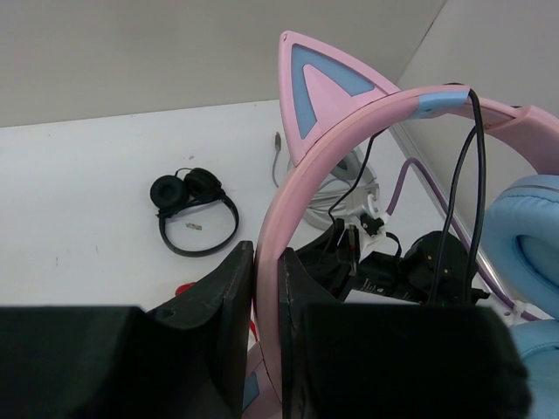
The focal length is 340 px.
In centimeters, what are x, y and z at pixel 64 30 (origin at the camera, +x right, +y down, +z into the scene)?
(-36.0, -30.4, 56.7)

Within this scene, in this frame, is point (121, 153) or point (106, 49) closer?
point (106, 49)

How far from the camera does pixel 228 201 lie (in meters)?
0.68

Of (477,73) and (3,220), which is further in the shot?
(477,73)

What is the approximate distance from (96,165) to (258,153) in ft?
1.11

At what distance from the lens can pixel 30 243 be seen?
1.934ft

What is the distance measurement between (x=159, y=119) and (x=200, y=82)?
0.413 ft

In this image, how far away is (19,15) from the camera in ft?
1.74

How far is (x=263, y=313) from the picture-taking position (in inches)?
5.12

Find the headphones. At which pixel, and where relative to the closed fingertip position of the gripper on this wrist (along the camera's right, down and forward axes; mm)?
[533, 236], offset (128, -5, 14)

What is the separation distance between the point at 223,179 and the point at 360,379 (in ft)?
2.36

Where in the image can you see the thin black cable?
(481, 166)

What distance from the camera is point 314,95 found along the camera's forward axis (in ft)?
0.44

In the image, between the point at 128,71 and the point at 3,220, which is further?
the point at 128,71

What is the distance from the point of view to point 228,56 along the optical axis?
0.72 meters

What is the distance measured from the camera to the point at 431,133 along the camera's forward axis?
2.958 feet

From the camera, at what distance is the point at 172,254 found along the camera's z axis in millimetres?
631

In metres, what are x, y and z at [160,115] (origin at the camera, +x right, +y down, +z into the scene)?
(-0.273, -0.222, 0.782)

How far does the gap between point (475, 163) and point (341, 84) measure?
797 millimetres
